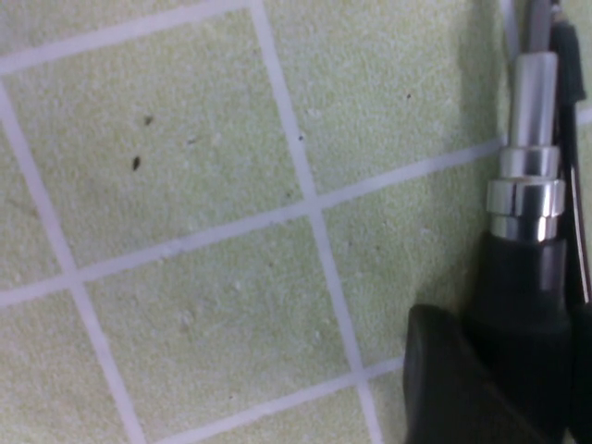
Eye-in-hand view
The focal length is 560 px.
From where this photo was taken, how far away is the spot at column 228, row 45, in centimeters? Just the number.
10.5
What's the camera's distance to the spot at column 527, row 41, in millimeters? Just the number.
104
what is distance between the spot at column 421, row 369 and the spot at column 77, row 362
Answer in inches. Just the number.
2.7
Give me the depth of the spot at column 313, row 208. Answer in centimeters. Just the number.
11.2
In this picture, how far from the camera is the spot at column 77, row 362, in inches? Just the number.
4.4
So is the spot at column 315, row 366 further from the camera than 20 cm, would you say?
No.
